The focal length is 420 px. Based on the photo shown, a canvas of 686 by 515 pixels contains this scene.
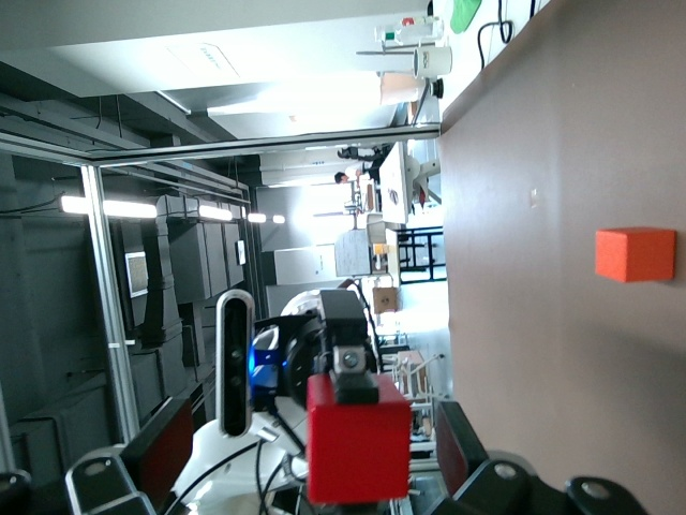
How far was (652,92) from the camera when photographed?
1.360ft

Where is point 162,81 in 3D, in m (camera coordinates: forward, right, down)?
(3.071, -1.368, -1.329)

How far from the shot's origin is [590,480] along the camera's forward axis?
99mm

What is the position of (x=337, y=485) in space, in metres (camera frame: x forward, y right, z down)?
(0.199, -0.004, 0.109)

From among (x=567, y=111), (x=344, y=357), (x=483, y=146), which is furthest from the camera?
(x=483, y=146)

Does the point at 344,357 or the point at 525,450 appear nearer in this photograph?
the point at 344,357

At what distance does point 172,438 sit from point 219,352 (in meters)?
0.212

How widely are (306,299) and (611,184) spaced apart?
1.267 ft

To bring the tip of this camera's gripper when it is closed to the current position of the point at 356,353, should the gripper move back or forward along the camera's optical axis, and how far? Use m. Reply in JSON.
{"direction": "forward", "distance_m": 0.065}

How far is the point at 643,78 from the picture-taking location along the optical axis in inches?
16.73

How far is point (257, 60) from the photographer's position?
286.0 cm

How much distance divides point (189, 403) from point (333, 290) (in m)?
0.156

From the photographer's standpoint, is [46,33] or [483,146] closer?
[483,146]

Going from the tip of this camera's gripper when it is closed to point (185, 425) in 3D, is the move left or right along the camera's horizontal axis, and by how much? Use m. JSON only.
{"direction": "left", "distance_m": 0.046}

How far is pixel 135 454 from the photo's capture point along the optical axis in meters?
0.113

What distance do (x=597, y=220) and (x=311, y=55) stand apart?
273.8 cm

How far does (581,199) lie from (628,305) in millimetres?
158

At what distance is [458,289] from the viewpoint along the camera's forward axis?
50.27 inches

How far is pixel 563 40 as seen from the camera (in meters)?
0.571

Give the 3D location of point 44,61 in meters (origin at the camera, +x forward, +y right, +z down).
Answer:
(2.676, -1.960, -1.285)

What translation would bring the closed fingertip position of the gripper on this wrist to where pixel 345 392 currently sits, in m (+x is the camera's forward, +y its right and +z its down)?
(0.039, 0.011, 0.005)

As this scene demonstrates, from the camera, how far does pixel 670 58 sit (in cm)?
39.0

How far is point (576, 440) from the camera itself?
0.616m

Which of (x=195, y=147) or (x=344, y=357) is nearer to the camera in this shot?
(x=344, y=357)

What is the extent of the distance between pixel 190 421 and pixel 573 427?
64.4 cm

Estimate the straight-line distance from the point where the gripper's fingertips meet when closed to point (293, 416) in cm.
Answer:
22.2

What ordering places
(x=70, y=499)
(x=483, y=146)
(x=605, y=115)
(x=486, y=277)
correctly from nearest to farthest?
(x=70, y=499) < (x=605, y=115) < (x=483, y=146) < (x=486, y=277)
